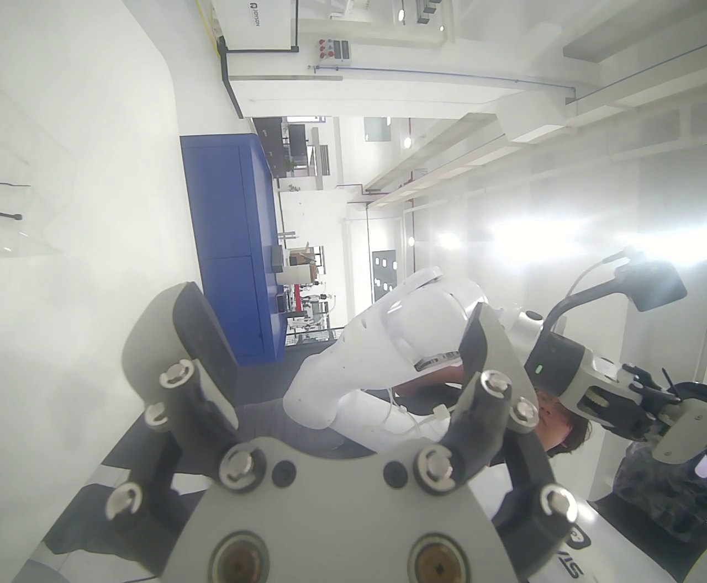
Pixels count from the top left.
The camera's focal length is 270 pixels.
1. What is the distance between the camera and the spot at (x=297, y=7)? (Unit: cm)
298.2 cm
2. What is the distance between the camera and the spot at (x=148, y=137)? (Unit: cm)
43.0 cm
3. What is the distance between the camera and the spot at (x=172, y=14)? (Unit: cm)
204.2 cm
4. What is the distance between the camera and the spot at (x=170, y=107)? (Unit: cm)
51.3 cm
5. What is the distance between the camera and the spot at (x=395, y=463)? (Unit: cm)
6.1 cm
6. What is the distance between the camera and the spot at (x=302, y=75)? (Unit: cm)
379.4 cm
